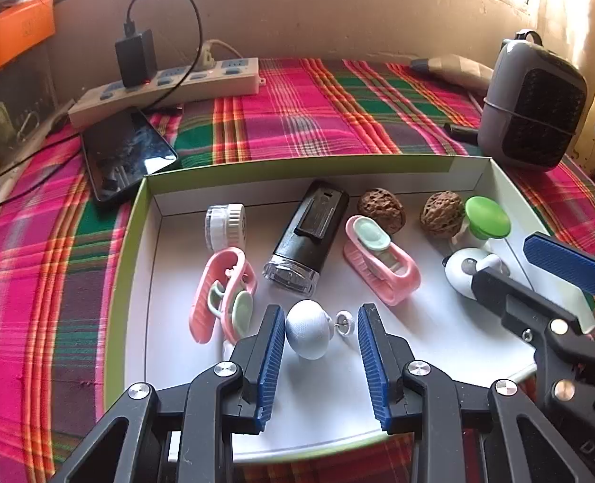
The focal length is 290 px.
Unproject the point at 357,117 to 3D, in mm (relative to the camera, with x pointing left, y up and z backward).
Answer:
(-59, 125, -271)

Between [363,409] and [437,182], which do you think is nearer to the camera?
[363,409]

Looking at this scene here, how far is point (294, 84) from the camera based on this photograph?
1.071ft

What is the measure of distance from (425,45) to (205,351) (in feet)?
1.915

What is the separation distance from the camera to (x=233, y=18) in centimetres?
35.3

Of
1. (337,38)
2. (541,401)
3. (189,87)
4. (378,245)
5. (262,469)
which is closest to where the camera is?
(541,401)

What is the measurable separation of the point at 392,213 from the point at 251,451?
140 millimetres

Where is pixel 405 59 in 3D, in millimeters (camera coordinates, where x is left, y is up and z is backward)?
(-195, 343, -443)

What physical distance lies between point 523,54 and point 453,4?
352 millimetres

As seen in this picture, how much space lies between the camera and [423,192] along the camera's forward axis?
0.198m

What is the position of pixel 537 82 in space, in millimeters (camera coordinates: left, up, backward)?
(-205, 140, -160)

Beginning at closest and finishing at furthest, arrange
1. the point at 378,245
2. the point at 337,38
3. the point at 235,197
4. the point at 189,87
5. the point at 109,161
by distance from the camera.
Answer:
the point at 378,245
the point at 235,197
the point at 109,161
the point at 189,87
the point at 337,38

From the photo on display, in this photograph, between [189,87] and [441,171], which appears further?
[189,87]

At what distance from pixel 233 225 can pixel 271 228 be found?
0.119 feet

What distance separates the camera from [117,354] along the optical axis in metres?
0.097

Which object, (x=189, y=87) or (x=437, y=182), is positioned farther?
(x=189, y=87)

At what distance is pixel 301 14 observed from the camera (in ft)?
1.199

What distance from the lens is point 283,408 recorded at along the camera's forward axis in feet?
0.373

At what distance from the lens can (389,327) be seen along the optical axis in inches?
5.42

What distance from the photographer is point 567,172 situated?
256 mm

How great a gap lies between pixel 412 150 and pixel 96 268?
26.7 centimetres

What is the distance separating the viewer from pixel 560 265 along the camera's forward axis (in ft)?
0.342

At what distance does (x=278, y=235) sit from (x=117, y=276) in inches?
3.68
